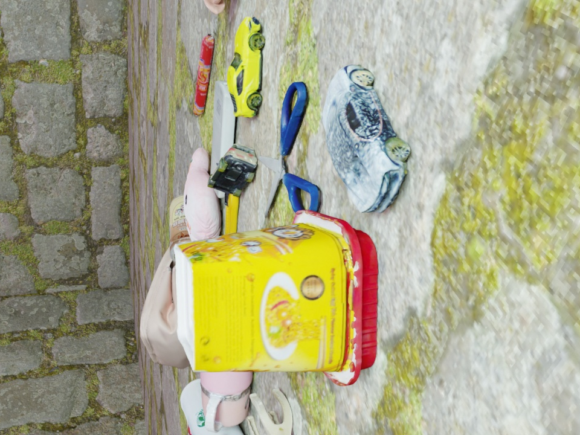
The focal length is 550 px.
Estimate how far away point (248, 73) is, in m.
0.579
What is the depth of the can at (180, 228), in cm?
91.3
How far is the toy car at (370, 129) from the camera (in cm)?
35.1
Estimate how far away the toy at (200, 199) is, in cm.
82.8
